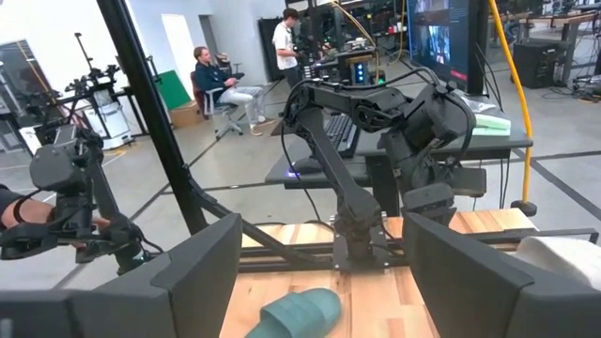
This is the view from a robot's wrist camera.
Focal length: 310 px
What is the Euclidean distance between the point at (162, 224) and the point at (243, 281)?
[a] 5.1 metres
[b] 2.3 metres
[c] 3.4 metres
[b]

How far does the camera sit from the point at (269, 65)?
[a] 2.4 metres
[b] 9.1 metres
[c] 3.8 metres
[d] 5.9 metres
[d]

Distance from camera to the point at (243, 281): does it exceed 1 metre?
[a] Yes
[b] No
[b]

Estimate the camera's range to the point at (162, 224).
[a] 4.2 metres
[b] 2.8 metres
[b]

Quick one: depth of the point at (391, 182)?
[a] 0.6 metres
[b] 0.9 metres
[b]

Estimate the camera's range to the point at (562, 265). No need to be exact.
0.4 metres

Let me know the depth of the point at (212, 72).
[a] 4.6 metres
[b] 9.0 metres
[a]

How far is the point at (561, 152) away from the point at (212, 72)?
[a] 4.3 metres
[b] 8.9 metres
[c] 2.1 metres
[a]

